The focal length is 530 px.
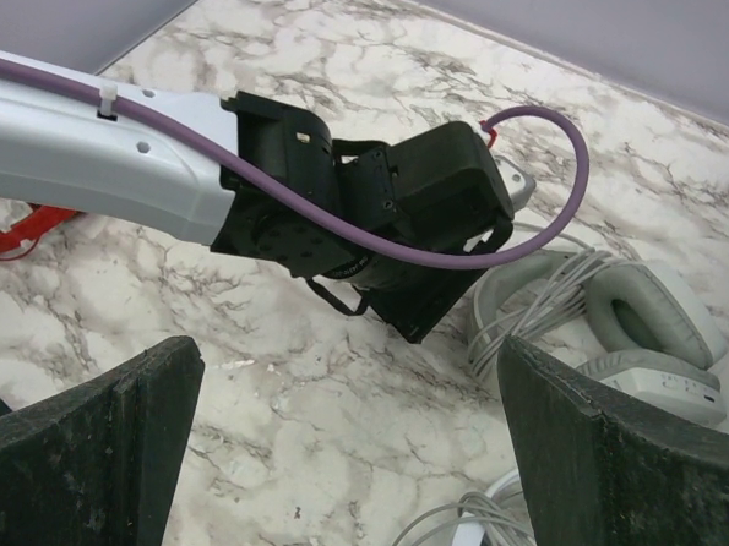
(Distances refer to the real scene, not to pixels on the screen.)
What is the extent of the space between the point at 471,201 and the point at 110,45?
0.725m

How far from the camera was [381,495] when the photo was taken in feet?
1.452

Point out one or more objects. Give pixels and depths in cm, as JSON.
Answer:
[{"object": "grey headset", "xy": [646, 318], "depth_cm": 42.2}]

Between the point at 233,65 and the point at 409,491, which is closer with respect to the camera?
the point at 409,491

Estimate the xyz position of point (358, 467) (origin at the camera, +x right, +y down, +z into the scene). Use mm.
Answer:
(-5, 167, 455)

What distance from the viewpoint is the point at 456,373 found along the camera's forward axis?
492 mm

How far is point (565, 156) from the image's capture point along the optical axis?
615 millimetres

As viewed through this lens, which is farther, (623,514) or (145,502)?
(145,502)

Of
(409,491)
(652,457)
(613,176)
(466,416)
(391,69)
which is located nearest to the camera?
(652,457)

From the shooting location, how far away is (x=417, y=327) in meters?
0.426

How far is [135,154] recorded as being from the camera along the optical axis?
236 mm

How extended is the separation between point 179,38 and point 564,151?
558 mm

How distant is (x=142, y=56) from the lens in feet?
2.468

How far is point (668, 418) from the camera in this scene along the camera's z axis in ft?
0.283

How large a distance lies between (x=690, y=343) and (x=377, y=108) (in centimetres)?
44.2

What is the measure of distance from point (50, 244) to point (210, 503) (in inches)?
13.86

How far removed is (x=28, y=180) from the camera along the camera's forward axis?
9.22 inches

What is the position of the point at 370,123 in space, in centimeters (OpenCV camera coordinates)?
(0.8, -18.5, 65.9)
